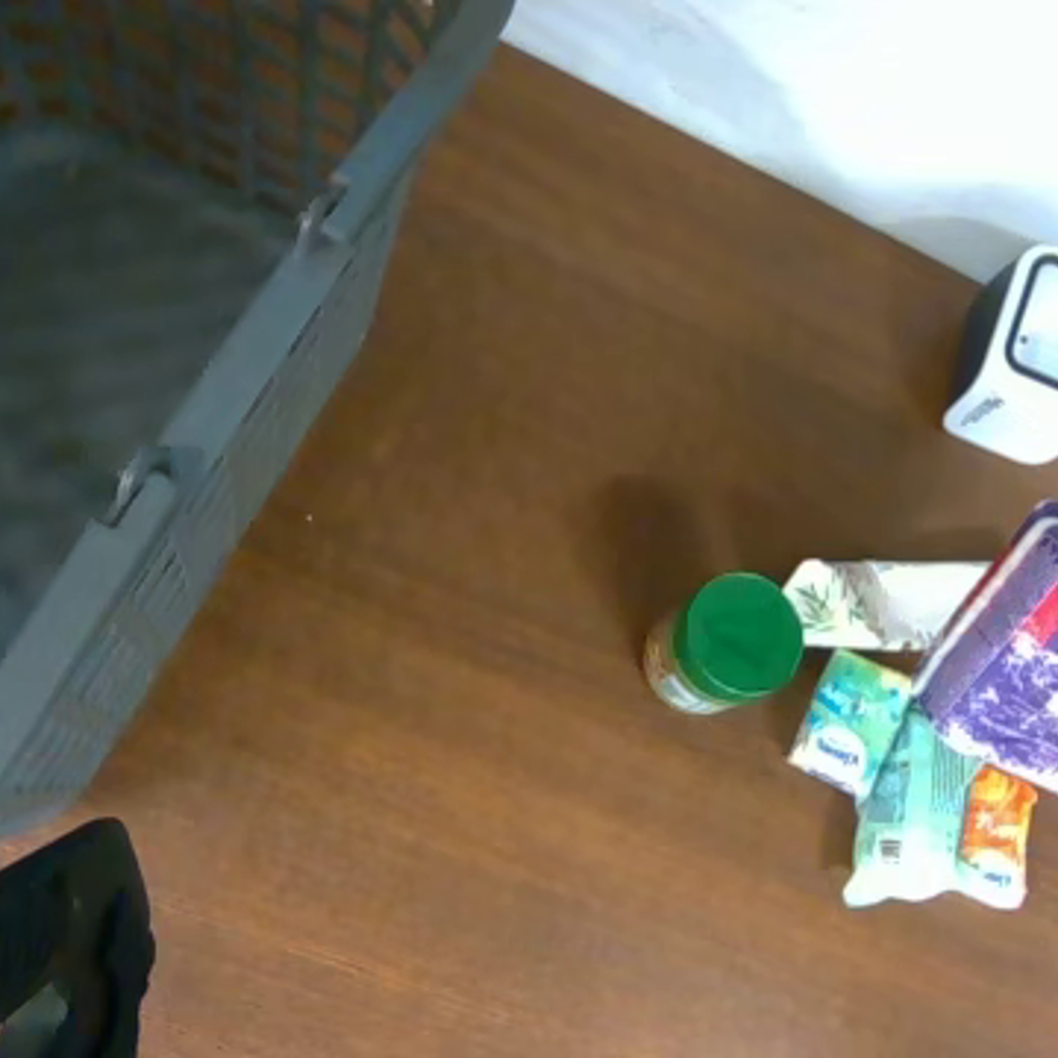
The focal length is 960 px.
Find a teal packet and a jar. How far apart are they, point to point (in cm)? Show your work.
Teal packet: at (862, 695), depth ~ 56.4 cm
Jar: at (724, 645), depth ~ 50.1 cm
Offset in the image plane ~ 9.6 cm
Depth offset = 56.4 - 50.1 = 6.3 cm
Total distance = sqrt(offset in the image plane**2 + depth offset**2) = sqrt(9.6**2 + 6.3**2) = 11.5 cm
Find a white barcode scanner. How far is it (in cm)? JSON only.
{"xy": [1044, 312], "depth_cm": 64.3}
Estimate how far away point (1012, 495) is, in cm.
68.4
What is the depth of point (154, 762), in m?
0.488
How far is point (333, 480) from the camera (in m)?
0.559
